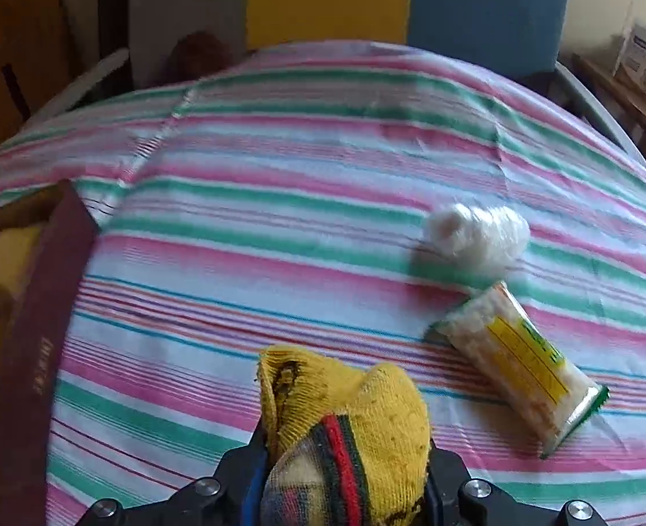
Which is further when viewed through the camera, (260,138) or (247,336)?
(260,138)

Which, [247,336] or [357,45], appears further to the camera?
[357,45]

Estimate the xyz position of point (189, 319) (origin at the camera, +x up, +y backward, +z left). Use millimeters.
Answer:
(-31, -199, 80)

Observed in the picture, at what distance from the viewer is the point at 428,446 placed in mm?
82

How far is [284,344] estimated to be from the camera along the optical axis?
19.1 cm

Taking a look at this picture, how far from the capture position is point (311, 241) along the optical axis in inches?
9.40

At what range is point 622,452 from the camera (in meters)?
0.14

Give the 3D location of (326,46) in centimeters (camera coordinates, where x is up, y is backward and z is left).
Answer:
(28.0, -39.2, 0.0)

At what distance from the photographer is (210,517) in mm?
62

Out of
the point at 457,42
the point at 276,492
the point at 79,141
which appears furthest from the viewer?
the point at 457,42

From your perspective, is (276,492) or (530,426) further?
(530,426)

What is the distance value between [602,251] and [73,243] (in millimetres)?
421

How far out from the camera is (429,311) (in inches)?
8.17

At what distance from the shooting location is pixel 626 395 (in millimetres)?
166

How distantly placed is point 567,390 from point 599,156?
1.122ft

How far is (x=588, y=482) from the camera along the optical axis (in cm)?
13.2

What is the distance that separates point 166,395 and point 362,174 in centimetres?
21.8

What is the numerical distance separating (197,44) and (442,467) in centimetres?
94.5

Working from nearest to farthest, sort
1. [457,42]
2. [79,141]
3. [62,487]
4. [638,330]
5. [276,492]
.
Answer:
[276,492] < [62,487] < [638,330] < [79,141] < [457,42]

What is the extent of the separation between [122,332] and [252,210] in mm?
125

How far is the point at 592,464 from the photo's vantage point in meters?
0.14

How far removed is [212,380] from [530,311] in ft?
0.67

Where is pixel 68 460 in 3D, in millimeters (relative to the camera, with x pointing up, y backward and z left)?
(-102, -139, 148)
